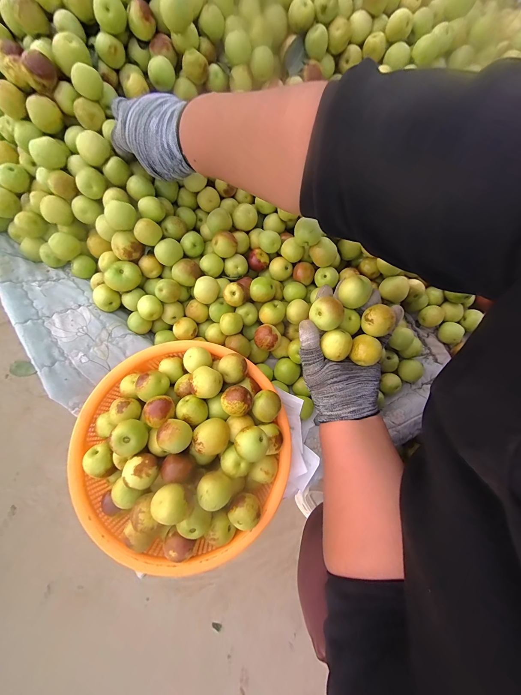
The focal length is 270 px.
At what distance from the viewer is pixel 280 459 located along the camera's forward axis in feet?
1.104

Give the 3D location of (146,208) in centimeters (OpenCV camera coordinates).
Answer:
(-16.0, -19.6, 37.7)

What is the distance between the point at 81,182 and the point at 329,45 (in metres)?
0.440

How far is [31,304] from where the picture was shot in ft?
1.208

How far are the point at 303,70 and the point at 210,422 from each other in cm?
54.9

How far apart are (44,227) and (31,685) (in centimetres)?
122.9

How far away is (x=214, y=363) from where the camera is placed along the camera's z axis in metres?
0.359

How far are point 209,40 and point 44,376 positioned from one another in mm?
533

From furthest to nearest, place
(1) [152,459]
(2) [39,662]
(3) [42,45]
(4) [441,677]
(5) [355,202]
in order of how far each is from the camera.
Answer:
1. (2) [39,662]
2. (3) [42,45]
3. (1) [152,459]
4. (5) [355,202]
5. (4) [441,677]

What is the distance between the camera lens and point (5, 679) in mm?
730

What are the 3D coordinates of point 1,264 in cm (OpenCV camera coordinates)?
(-36.8, -11.8, 38.1)

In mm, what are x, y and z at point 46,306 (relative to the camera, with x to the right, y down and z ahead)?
(-299, -58, 374)

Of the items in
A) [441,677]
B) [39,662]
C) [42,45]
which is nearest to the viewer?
[441,677]

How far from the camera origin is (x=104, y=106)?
382 mm

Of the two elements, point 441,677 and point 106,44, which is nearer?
point 441,677

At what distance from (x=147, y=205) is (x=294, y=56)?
0.333 m

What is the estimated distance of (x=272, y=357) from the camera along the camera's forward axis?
1.443 feet

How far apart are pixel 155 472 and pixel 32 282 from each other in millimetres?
329

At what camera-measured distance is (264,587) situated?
74.7 centimetres

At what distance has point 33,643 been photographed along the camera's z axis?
786mm

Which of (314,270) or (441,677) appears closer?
(441,677)

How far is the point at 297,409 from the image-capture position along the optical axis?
377 millimetres

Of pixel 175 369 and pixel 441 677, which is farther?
pixel 175 369
